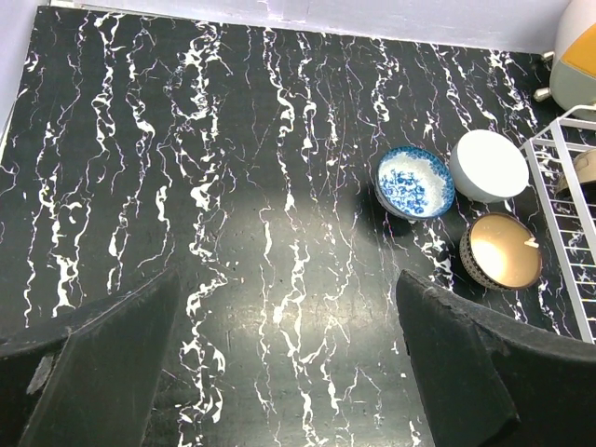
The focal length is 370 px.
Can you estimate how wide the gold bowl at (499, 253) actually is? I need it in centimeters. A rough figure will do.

11 centimeters

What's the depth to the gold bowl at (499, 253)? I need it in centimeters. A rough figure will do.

53 centimeters

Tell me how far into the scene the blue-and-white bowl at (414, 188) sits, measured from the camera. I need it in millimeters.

561 millimeters

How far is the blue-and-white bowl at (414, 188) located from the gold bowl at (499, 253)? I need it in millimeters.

154 millimeters

